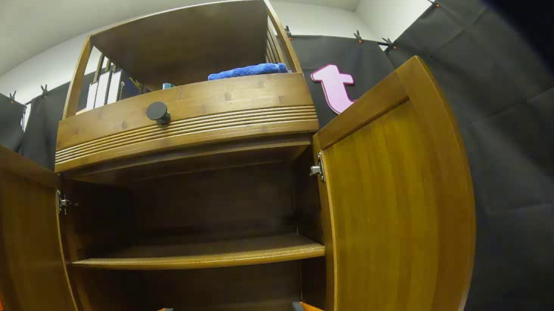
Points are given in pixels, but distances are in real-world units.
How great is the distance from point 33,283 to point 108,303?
0.27m

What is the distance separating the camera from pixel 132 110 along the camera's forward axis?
1.367 ft

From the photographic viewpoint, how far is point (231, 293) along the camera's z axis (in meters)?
0.67

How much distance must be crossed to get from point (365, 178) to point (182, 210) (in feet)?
2.00

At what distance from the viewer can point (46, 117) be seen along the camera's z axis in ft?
2.91

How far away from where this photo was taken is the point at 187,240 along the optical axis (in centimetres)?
68.6

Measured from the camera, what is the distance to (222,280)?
68.1 centimetres

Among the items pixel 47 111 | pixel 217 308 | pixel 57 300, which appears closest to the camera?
pixel 57 300

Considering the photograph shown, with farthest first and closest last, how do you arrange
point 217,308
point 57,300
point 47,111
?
1. point 47,111
2. point 217,308
3. point 57,300

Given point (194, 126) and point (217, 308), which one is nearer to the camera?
point (194, 126)

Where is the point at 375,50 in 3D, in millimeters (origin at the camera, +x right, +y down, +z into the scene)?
(577, -693, 1164)

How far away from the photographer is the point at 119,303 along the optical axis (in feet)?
1.47

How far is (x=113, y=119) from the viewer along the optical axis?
40.7cm

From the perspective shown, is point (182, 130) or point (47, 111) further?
point (47, 111)

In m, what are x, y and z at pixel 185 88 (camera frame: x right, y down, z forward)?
(-0.171, -0.160, 0.445)

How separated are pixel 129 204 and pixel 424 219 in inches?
31.38

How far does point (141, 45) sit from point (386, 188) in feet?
2.86

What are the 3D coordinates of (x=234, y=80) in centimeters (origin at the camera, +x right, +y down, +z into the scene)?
(-7.6, -17.4, 46.5)

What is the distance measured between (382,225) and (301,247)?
241mm

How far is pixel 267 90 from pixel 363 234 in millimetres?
338

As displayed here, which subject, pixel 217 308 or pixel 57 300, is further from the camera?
pixel 217 308

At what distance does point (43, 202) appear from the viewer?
1.007 ft

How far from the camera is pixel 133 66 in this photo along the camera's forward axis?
792 mm
